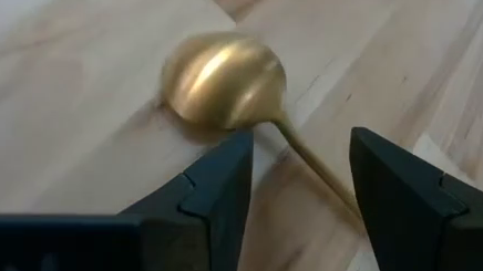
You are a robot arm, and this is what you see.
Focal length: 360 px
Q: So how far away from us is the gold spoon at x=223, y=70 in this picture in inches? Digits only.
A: 4.5
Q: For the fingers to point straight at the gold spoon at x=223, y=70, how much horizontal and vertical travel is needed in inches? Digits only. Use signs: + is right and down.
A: -1.0, -0.8
